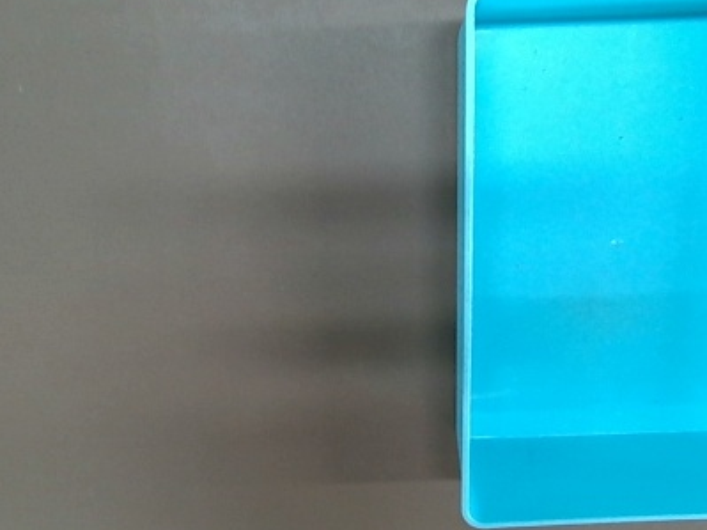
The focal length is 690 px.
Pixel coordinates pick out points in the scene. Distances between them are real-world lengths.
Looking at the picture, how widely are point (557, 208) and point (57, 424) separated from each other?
40.6 cm

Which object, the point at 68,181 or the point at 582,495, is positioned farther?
the point at 68,181

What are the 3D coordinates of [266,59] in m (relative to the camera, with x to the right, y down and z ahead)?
(-0.057, -0.133, 0.459)

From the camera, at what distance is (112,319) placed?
1.644 ft

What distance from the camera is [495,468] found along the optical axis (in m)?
0.48

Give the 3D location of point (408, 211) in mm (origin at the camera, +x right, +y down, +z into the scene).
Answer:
(38, -36, 481)

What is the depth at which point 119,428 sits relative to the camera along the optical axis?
1.709 feet

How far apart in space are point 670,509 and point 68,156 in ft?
1.52

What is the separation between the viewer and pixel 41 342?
0.51 metres

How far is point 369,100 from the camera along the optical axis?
0.46 metres

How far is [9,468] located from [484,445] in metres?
0.37

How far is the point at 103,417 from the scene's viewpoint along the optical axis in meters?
0.52

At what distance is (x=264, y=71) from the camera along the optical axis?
461 millimetres

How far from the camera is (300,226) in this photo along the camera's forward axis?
484 millimetres

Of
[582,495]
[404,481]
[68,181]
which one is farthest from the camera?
[404,481]

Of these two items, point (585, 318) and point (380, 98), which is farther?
point (585, 318)

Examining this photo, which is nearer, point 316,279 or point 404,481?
point 316,279

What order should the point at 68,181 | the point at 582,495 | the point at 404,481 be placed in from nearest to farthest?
1. the point at 582,495
2. the point at 68,181
3. the point at 404,481

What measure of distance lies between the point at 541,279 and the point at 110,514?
0.39 m

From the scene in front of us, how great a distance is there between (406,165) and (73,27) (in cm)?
23.4

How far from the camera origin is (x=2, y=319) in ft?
1.65

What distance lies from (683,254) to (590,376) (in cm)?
10.9

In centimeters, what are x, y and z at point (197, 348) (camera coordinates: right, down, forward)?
(-11.5, 6.2, 50.5)
